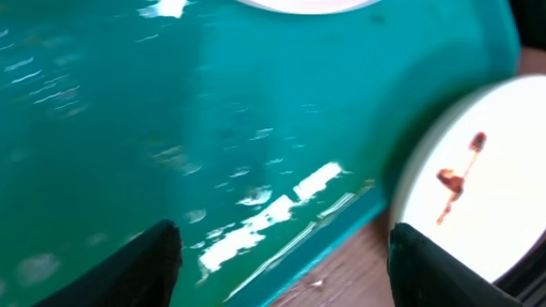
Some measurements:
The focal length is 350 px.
Prompt: Relative to where the hand is now, is the tray seen at x=230, y=119 left or right?
A: left
B: right
Response: A

